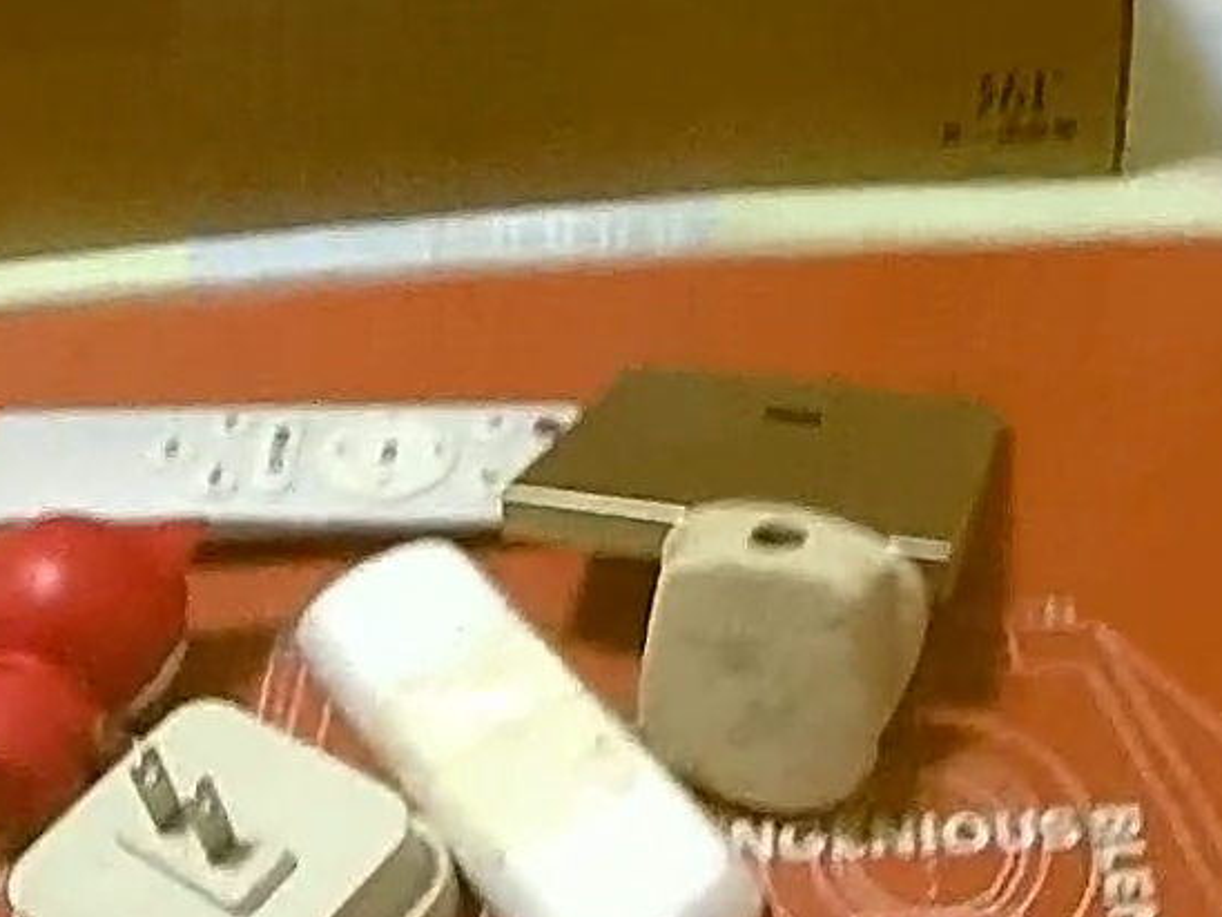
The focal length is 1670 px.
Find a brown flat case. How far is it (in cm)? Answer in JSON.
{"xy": [765, 447], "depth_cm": 32.5}
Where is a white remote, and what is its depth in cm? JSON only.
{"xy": [255, 462], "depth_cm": 36.4}
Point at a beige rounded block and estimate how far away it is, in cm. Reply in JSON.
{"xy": [777, 679], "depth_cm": 27.1}
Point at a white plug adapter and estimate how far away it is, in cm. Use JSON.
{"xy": [230, 900], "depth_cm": 26.1}
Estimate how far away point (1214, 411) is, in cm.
34.2
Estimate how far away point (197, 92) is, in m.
0.421
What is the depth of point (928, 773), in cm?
29.0
